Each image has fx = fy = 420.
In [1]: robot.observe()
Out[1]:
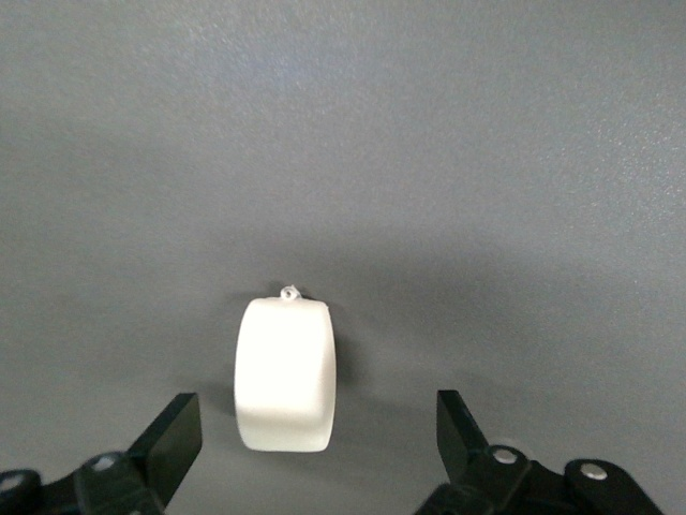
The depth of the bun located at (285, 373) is 0.151 metres.
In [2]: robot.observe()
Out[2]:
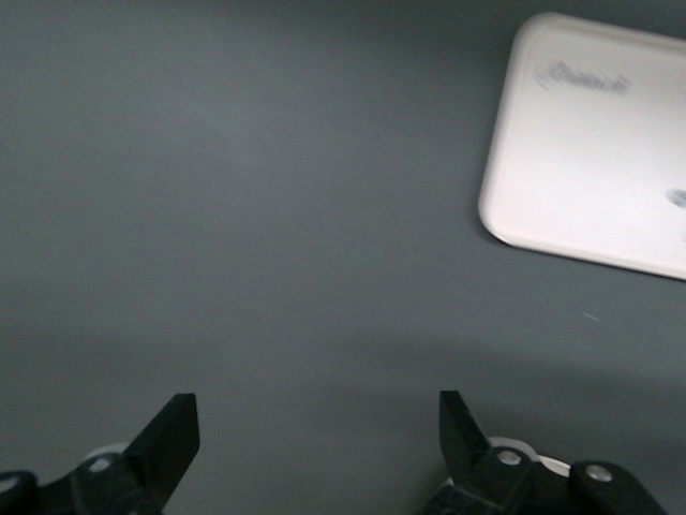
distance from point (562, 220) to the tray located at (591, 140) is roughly 0.084 metres
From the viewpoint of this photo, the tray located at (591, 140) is 0.412 metres away.
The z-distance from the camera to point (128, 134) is 0.413 metres.
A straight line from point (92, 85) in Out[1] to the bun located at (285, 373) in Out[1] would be 0.137 metres long.
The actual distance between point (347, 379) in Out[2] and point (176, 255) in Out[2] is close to 0.218 metres.
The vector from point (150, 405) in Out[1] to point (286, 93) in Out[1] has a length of 0.156 metres.
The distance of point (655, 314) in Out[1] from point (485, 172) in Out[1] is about 0.102 metres.
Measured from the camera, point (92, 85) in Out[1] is 0.165 metres away.
